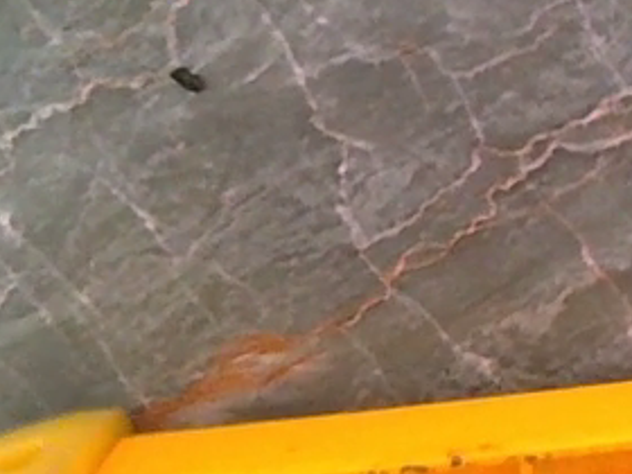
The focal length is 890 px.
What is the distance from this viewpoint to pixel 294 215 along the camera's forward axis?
8.9cm

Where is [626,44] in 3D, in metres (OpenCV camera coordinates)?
(0.029, -0.018, 0.078)

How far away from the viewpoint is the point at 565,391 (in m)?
0.084

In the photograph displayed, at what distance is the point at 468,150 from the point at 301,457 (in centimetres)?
3.2

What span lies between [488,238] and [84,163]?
0.132 ft

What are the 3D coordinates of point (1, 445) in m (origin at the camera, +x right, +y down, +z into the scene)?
(-0.029, 0.019, 0.091)

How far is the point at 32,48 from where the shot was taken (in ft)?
0.285

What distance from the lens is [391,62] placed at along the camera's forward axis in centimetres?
8.2

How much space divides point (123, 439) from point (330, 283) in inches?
1.04

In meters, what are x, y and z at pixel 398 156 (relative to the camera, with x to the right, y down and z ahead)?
(0.008, -0.008, 0.085)

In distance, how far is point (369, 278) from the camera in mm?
90

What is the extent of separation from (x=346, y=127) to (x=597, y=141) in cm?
2.4

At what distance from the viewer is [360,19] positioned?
81 millimetres

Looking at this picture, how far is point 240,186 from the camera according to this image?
0.291 feet

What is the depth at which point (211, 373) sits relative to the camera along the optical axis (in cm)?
9.6

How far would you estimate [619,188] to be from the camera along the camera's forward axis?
0.083m

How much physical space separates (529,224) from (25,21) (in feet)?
0.170
